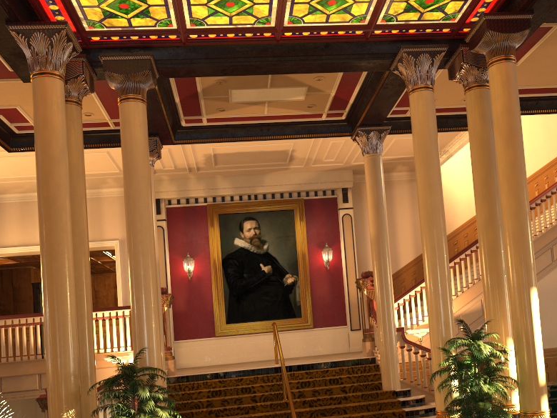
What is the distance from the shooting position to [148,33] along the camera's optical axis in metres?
8.52

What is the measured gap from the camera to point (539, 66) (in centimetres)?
1051

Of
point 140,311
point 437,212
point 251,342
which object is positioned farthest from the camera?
point 251,342

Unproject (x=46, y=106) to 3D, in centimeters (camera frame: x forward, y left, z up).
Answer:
(754, 266, 113)

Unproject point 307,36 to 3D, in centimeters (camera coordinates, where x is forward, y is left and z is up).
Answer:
(894, -38, 233)

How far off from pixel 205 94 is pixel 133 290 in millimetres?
4030

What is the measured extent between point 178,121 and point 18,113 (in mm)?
2620

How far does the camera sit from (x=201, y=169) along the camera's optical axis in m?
15.5

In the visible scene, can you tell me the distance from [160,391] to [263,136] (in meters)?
5.94

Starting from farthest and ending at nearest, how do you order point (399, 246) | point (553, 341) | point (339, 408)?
point (399, 246) > point (553, 341) > point (339, 408)

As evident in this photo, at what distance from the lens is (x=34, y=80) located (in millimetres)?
7633

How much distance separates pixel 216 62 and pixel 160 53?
74 cm

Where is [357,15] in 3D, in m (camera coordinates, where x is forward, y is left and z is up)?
(8.46, -1.01, 2.49)

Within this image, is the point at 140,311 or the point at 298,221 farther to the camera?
the point at 298,221

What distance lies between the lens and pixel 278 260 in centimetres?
1632

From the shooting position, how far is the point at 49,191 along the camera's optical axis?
733 cm

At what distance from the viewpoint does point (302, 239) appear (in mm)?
16421

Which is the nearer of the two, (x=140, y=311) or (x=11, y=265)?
(x=140, y=311)

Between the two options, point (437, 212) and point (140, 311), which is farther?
point (437, 212)

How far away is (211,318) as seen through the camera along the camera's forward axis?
1591 cm

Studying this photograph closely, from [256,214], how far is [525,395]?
10208 millimetres

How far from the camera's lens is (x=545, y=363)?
1266 centimetres

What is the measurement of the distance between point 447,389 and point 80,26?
21.7 ft
